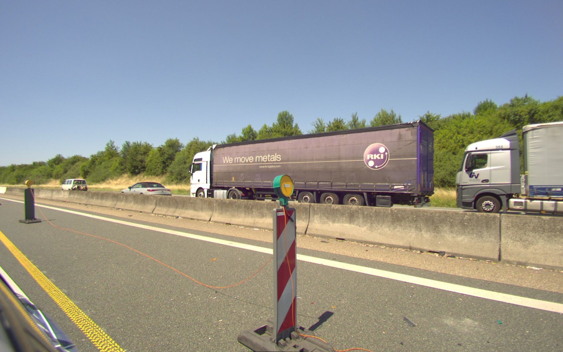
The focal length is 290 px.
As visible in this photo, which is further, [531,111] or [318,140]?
[531,111]

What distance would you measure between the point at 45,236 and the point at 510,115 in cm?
3189

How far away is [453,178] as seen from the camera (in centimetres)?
1121

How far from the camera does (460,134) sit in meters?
11.1

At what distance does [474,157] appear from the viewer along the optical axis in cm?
1082

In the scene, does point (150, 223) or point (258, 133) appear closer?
point (150, 223)

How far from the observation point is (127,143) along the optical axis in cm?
7231

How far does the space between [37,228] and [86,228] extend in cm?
163

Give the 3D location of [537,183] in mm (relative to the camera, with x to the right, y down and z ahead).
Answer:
(11411, 366, 12795)

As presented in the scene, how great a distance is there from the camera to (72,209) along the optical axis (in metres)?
15.3

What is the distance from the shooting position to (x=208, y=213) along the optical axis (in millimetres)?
10279

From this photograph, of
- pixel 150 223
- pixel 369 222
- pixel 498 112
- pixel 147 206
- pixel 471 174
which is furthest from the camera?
pixel 498 112

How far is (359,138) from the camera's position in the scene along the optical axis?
13758 mm

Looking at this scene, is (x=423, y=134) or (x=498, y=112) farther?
(x=498, y=112)

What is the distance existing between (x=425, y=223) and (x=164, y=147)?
196 ft

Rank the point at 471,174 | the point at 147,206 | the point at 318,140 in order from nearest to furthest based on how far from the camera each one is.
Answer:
the point at 471,174 < the point at 147,206 < the point at 318,140

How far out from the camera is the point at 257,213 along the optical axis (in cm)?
882

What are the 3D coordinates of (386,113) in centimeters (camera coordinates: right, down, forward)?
(1204, -659, 3235)

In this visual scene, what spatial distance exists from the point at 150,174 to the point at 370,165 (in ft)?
185

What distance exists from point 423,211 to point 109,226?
935 cm

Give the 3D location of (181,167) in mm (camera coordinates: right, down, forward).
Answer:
(-16407, -1236, 50213)

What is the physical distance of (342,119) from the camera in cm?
4453

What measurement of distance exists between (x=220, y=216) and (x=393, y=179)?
761 cm
